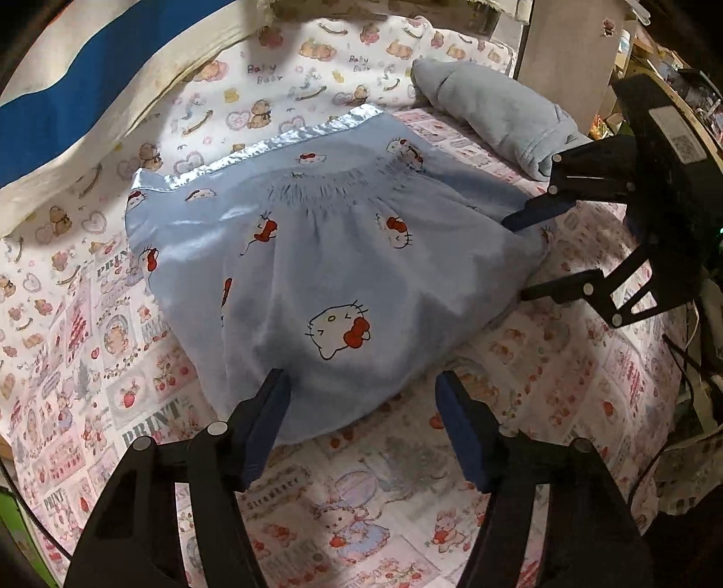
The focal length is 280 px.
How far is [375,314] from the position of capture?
4.79 inches

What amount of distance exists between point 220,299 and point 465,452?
13.4cm

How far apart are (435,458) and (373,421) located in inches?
1.46

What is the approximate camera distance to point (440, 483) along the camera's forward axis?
111 mm

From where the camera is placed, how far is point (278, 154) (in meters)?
0.24

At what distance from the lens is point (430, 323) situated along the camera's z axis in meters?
0.12

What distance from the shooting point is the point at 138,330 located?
14.4 cm

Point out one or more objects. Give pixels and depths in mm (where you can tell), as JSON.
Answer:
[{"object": "wooden post", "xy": [565, 54]}, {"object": "printed bedsheet", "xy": [407, 498], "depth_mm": 107}, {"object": "grey-blue plush cushion", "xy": [497, 118], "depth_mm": 247}]

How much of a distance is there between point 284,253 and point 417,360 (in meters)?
0.08

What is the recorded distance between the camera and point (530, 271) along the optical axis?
0.17 metres

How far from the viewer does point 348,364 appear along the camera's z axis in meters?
0.11

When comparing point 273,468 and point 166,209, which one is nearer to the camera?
point 273,468

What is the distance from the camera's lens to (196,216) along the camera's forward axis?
0.563 ft

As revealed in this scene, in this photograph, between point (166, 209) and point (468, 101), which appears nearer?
point (166, 209)

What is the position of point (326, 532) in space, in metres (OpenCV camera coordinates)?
(-0.016, 0.107, 0.096)

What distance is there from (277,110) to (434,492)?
1.181 feet

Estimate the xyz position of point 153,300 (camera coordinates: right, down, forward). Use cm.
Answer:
(-14.6, -0.2, 15.7)
